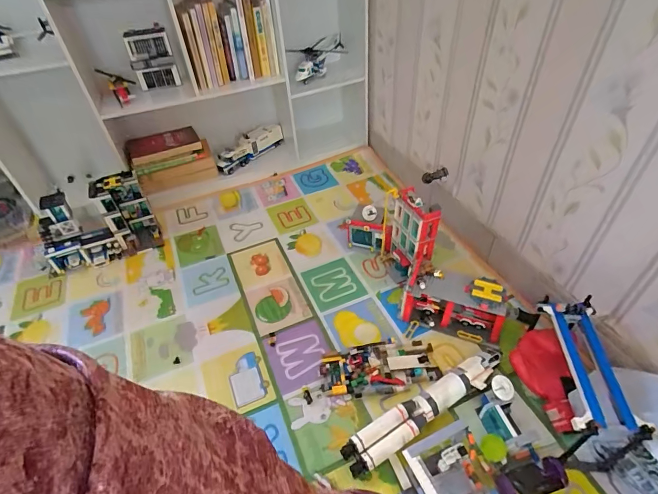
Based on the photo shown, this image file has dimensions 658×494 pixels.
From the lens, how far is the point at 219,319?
1.030 m

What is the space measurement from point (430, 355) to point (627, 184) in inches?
20.48

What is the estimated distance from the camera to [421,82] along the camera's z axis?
108.5 cm

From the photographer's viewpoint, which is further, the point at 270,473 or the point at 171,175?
the point at 171,175

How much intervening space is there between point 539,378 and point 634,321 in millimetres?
213

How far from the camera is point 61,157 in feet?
4.585

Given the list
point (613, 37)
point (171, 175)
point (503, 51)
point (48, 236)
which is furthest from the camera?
point (171, 175)

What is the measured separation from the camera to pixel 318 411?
83.0 centimetres

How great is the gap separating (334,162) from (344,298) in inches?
25.29

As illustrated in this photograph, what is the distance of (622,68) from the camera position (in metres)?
0.602

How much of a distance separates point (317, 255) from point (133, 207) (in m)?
0.635

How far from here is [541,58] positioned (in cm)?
73.3

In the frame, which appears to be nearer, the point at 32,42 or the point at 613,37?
the point at 613,37

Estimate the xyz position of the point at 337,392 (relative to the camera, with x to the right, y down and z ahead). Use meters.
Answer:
(0.019, 0.329, 0.852)

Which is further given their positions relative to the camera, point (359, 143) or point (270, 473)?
point (359, 143)

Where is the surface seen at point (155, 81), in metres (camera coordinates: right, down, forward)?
(-0.623, -0.591, 1.348)

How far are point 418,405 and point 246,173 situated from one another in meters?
1.046

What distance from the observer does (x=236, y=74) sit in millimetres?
1258

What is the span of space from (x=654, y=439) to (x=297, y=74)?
129.3 centimetres

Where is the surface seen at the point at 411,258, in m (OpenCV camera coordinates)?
(0.223, 0.031, 1.019)

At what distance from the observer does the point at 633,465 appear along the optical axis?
654mm

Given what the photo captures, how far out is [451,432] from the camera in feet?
2.242

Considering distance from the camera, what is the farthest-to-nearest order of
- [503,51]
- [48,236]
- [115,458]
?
[48,236] > [503,51] > [115,458]
